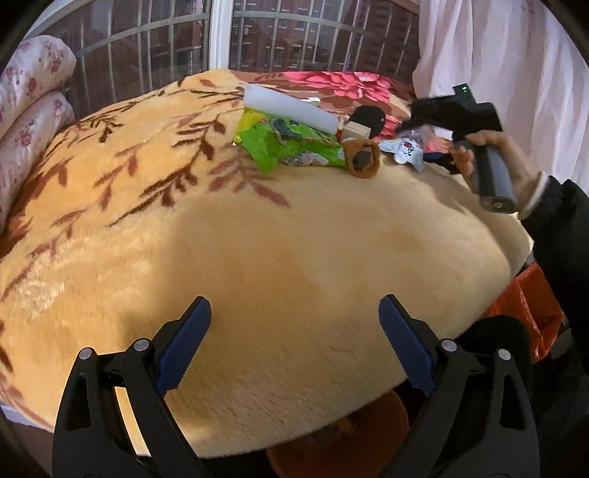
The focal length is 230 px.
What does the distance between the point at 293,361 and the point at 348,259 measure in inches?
3.05

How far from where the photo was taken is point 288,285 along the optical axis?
13.6 cm

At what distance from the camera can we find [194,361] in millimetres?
98

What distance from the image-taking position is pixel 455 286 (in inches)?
5.81

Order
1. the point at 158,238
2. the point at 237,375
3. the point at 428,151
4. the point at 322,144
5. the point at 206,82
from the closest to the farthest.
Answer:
the point at 237,375, the point at 158,238, the point at 322,144, the point at 428,151, the point at 206,82

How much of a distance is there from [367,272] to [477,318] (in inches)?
4.96

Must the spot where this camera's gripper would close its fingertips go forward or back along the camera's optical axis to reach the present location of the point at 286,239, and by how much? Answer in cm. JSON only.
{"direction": "forward", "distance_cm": 3.0}

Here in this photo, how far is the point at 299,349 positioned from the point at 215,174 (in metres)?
0.196

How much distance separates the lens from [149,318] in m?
0.106

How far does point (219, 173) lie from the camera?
23.0 centimetres

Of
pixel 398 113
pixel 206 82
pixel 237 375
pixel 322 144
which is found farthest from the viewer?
pixel 398 113

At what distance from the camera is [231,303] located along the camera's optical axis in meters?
0.123

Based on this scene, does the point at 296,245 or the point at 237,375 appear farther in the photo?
the point at 296,245

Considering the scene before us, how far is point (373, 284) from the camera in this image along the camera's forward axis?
0.141m

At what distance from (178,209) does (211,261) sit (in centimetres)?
7.2

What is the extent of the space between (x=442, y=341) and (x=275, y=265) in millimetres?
106

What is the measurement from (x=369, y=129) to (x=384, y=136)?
83 mm

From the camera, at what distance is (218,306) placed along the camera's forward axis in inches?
4.76

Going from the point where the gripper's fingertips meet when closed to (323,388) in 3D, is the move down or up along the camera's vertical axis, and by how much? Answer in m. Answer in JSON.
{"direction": "down", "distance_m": 0.047}

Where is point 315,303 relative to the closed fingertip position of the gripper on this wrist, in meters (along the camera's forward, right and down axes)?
(-0.002, 0.012, 0.003)

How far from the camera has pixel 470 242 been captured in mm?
185

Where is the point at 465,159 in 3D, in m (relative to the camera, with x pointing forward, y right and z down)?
(0.204, 0.203, -0.096)

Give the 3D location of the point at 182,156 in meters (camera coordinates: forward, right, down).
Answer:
(0.235, -0.136, -0.099)

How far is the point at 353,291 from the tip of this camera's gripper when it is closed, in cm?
3.7

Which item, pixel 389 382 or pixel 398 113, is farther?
pixel 398 113

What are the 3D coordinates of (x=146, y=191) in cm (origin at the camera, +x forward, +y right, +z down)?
(19.5, -15.5, -4.9)

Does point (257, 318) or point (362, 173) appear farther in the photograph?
point (362, 173)
